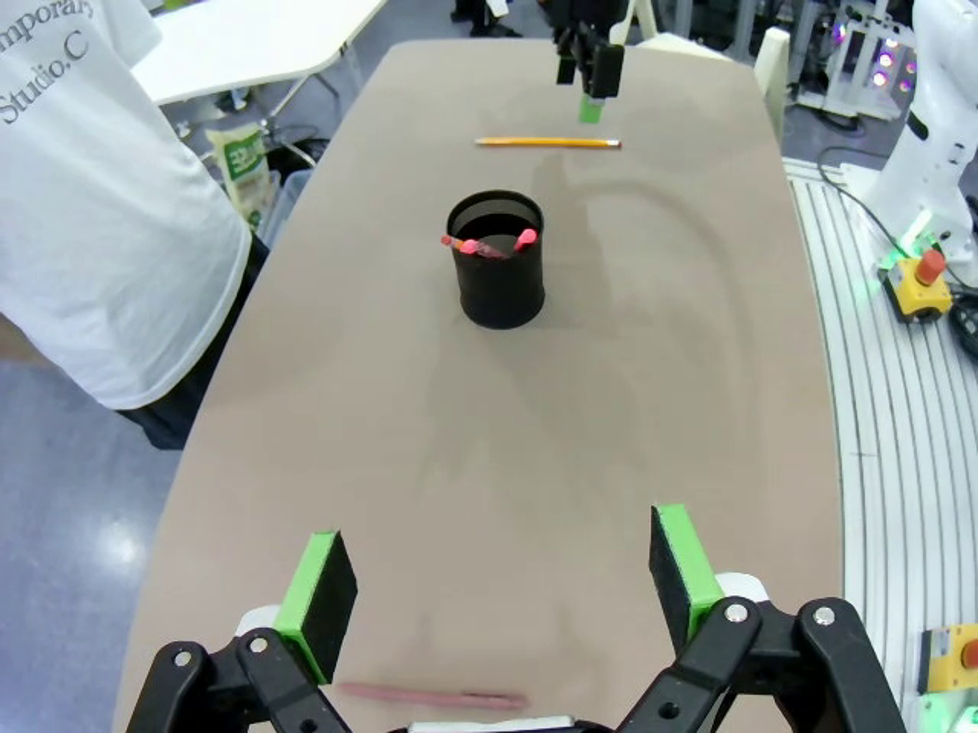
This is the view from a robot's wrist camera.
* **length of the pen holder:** 5 inches
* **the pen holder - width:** 3 inches
